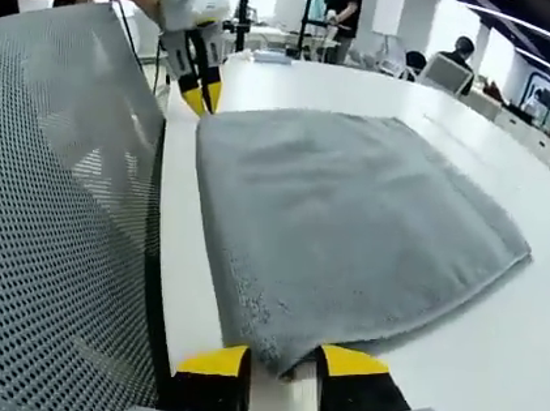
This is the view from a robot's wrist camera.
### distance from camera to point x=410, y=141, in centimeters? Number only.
41.2

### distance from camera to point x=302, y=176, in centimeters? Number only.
27.2

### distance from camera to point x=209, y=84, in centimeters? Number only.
33.6

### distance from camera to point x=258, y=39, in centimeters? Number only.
203.3

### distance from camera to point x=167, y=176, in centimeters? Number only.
25.4

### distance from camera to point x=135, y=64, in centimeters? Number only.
30.8

